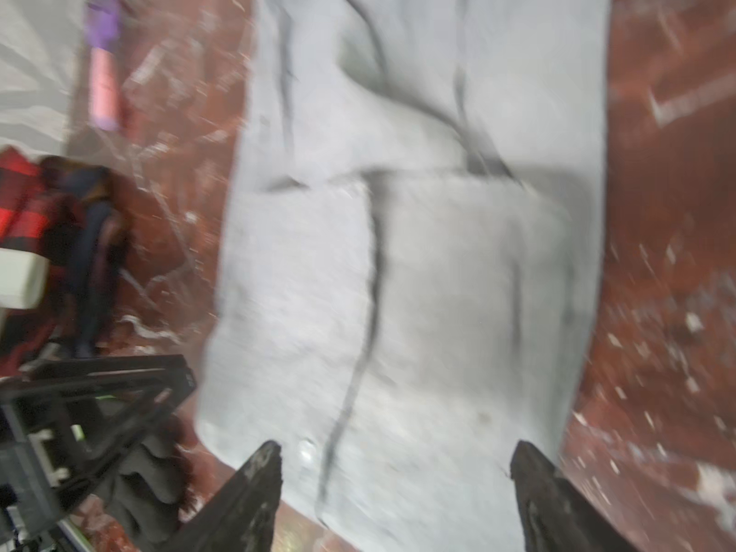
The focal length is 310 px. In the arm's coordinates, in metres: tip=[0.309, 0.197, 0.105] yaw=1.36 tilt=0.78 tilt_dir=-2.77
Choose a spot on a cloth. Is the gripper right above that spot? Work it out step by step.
Cloth: at (415, 228)
Where the gripper would land: (454, 408)
Gap right in the image ≈ -0.015 m
Gap up in the image ≈ 0.084 m
Image right, in the arm's axes = (cos(yaw), sin(yaw)) = (cos(1.36), sin(1.36)) = (0.209, 0.978)
Image up, in the arm's axes = (-sin(yaw), cos(yaw)) = (-0.978, 0.209)
Move = gap right * image right + gap up * image up = -0.015 * (0.209, 0.978) + 0.084 * (-0.978, 0.209) = (-0.085, 0.003) m
Target = tip + move = (0.309, 0.197) + (-0.085, 0.003) = (0.224, 0.200) m
Distance to move = sqrt((-0.085)^2 + 0.003^2) = 0.085 m
Lined up (within 0.02 m)? 0.085 >= 0.02, so no
